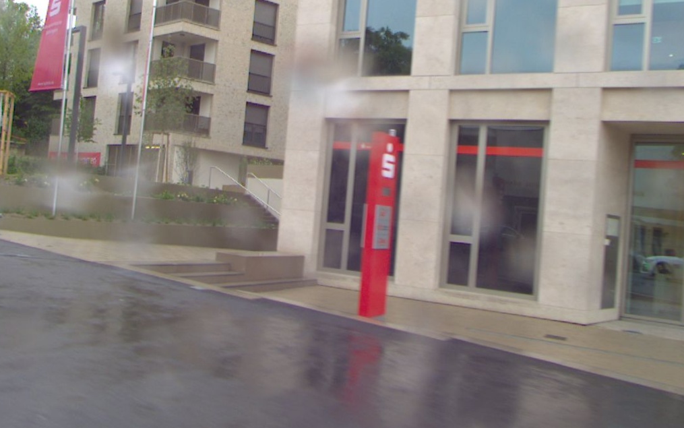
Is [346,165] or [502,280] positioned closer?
[502,280]

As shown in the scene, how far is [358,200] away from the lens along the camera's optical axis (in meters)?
14.2

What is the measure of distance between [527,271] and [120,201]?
10943 mm

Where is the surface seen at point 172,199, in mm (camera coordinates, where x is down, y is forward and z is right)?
(-437, 20729, -5345)

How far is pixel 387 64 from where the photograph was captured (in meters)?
40.0

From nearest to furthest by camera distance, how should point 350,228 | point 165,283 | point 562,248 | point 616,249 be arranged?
1. point 165,283
2. point 562,248
3. point 616,249
4. point 350,228

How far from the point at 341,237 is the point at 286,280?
1.52 metres

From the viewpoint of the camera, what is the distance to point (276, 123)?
38203 mm

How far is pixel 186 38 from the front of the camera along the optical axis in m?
36.0

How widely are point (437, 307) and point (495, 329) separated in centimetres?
209

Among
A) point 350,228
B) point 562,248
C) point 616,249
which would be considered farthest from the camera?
point 350,228

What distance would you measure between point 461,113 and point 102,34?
106 feet

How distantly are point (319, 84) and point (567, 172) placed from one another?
5418mm

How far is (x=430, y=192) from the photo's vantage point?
1312 centimetres

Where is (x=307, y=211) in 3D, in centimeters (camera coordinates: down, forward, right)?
(-6, 1430, -76)

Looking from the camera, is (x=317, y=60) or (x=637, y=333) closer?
(x=637, y=333)

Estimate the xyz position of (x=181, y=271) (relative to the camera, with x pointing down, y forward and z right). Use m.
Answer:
(0.94, 11.15, -2.72)

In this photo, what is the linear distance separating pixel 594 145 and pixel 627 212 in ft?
6.45

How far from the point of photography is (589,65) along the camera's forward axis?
11912 millimetres

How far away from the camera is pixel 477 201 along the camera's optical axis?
13033mm

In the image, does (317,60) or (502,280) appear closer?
(502,280)

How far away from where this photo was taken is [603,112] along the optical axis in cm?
1188

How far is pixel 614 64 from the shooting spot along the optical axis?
11.9m
